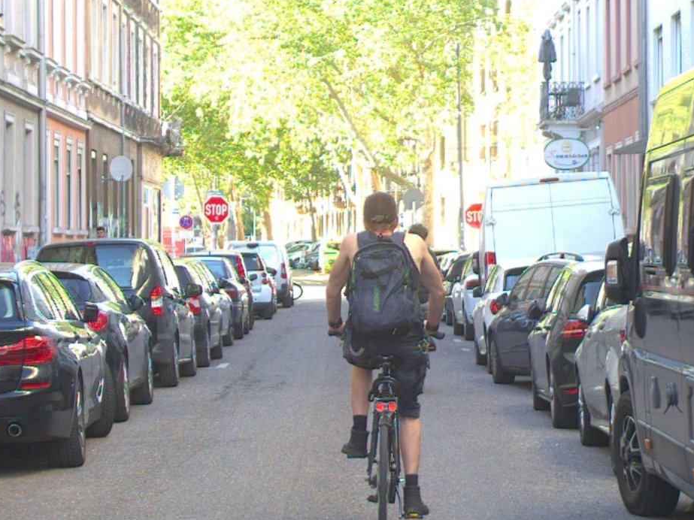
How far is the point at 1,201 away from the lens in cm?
4224

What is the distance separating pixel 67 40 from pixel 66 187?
113 inches

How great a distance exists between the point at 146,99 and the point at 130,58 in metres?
3.42

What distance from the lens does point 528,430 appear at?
21.3 meters

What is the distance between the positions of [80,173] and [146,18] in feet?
45.8

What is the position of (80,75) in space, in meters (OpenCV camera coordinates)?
(-5.47, -3.78, 53.07)

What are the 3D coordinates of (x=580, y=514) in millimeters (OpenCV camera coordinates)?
(1337, 1452, 14768)

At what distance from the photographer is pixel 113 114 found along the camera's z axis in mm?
59361

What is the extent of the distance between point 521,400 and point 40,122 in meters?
23.1

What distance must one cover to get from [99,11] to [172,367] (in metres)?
32.6

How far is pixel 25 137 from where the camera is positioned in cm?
4510

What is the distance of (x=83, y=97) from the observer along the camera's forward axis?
174 ft

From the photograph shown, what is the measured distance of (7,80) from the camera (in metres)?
42.7

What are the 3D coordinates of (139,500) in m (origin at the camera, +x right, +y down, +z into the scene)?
(-1.27, 1.46, 15.74)

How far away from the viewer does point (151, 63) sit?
6968cm

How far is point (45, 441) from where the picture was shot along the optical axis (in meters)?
17.9

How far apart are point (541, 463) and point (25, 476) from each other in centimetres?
363

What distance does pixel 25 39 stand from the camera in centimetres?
4508
